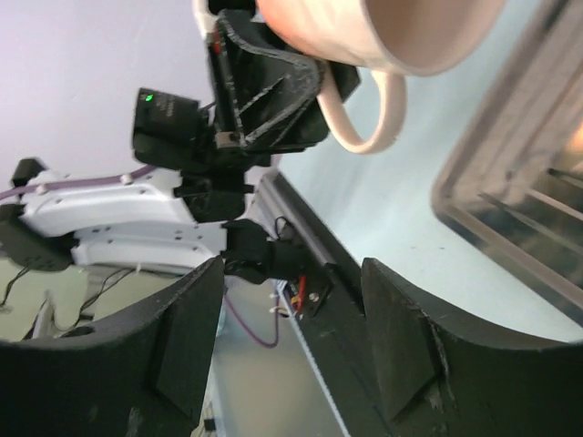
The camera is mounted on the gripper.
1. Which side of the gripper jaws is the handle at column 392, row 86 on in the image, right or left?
right
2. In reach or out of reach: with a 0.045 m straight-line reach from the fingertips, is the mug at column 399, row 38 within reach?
no
